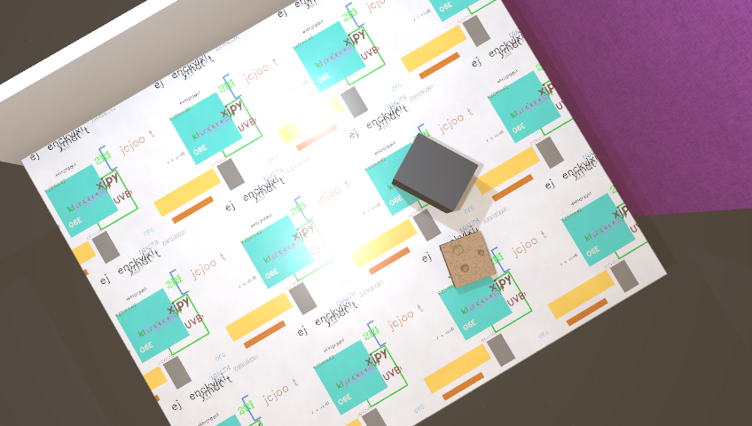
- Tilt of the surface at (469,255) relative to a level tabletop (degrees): 0
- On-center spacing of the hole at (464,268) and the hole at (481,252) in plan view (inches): 1.4
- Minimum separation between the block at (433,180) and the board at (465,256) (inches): 1.8
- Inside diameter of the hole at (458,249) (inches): 0.7
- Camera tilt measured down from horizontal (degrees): 88
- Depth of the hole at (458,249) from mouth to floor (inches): 0.2
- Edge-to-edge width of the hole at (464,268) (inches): 0.5
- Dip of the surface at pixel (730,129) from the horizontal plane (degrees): 90
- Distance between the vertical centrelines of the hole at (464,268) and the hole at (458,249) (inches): 1.2
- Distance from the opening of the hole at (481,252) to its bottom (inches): 0.3
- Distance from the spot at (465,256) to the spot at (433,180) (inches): 5.7
